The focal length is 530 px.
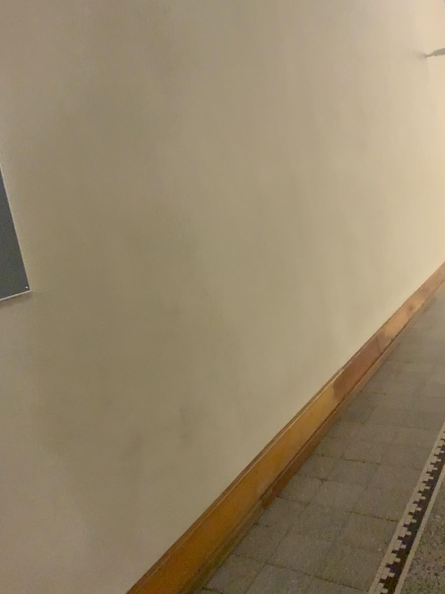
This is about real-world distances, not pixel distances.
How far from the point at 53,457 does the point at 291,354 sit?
1.52 metres

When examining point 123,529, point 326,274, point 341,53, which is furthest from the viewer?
point 341,53

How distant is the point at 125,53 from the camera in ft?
5.85

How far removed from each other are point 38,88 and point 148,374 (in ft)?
3.18

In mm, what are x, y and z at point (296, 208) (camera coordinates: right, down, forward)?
(398, -475, 2857)

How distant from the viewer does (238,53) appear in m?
2.40

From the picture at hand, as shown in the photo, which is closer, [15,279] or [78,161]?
[15,279]

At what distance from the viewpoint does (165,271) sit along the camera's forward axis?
6.39 feet

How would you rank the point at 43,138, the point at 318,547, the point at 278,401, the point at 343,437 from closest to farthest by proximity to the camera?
the point at 43,138, the point at 318,547, the point at 278,401, the point at 343,437

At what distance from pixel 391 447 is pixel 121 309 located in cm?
169

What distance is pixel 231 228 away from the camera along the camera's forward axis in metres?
2.34

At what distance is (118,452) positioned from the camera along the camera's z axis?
1.72 m

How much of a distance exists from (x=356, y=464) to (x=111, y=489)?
4.51 feet

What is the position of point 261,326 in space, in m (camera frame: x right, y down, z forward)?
(0.18, 0.14, 2.52)

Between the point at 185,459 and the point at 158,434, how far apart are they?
0.20 meters

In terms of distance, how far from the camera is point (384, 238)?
415cm

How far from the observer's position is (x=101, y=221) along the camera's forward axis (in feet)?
5.53

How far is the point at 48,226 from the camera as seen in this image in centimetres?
150

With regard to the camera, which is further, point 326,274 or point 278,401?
point 326,274

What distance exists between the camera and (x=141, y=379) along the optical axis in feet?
5.97

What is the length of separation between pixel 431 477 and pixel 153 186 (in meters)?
1.76

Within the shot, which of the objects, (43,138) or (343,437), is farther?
(343,437)

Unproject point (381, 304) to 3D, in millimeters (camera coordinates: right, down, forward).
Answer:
(1228, 55, 4116)
